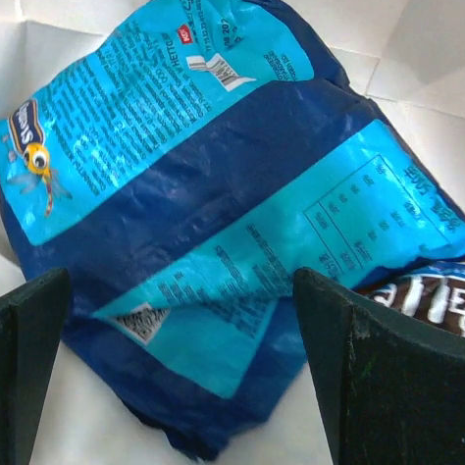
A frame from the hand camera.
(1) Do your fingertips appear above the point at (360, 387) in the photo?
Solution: yes
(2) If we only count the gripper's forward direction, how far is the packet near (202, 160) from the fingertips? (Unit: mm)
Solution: 31 millimeters
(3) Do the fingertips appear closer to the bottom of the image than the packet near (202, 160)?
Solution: yes
